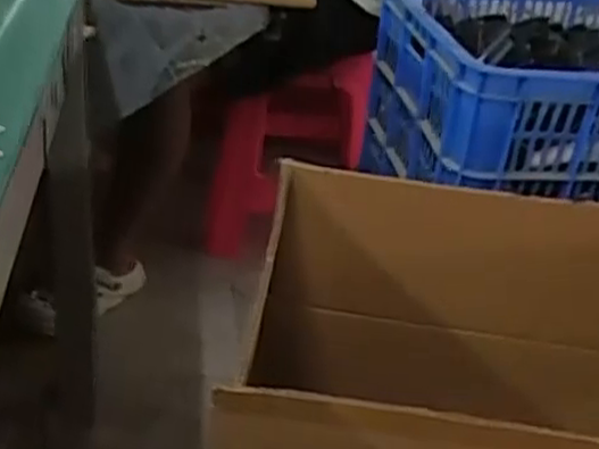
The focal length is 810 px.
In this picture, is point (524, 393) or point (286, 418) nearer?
point (286, 418)

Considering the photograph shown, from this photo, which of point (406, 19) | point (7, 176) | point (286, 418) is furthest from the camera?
point (406, 19)

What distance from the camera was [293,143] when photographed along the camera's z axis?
80.64 inches

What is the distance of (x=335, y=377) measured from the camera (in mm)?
958

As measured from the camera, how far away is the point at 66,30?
826 mm

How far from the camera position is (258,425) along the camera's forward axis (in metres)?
0.563

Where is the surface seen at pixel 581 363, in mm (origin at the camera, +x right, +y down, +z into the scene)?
(305, 151, 909)

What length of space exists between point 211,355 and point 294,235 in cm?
63.2

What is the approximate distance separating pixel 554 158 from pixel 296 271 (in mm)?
298

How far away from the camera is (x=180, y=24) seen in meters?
0.908

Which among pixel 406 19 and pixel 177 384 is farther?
pixel 177 384

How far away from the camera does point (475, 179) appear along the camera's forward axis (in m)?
0.842

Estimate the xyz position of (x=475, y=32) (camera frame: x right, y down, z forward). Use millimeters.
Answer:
(234, -256, 1095)

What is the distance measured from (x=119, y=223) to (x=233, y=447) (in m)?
1.342

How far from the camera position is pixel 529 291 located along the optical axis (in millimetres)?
895

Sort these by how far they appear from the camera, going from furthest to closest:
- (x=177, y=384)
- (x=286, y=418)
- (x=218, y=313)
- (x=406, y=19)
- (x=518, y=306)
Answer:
1. (x=218, y=313)
2. (x=177, y=384)
3. (x=406, y=19)
4. (x=518, y=306)
5. (x=286, y=418)

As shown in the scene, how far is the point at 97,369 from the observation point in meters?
1.253

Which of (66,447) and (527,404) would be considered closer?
(527,404)

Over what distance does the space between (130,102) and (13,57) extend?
264mm

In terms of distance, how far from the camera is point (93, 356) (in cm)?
127.1

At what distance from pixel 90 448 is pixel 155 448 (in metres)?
0.101

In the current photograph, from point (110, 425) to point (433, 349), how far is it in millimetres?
542

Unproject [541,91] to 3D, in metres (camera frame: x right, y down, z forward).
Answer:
(0.231, -0.127, 0.792)
